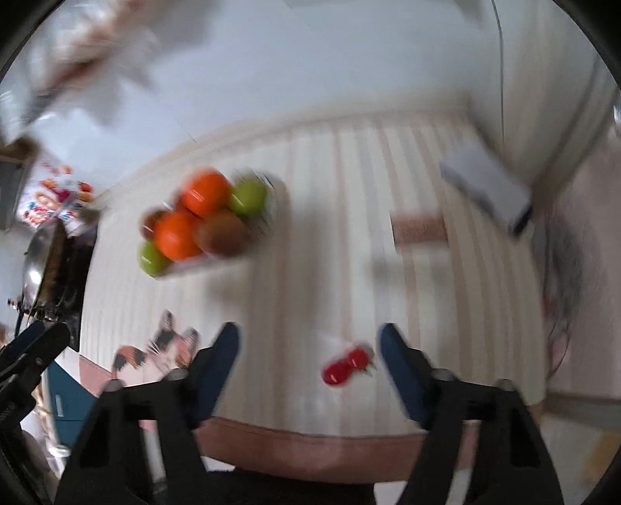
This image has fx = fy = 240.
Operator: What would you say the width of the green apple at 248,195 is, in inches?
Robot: 1.9
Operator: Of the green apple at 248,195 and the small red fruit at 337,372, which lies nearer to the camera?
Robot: small red fruit
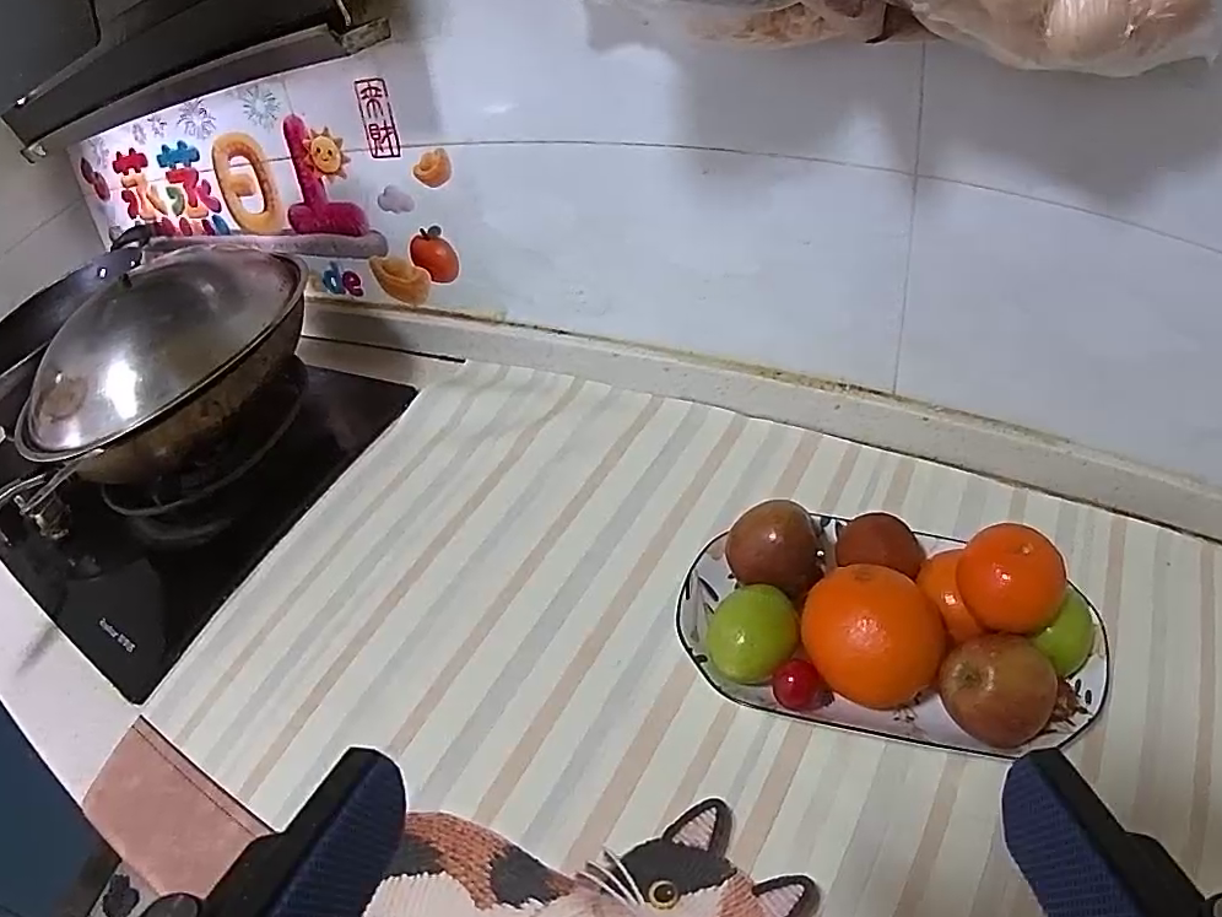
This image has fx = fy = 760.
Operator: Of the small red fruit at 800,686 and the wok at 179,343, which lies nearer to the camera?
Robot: small red fruit
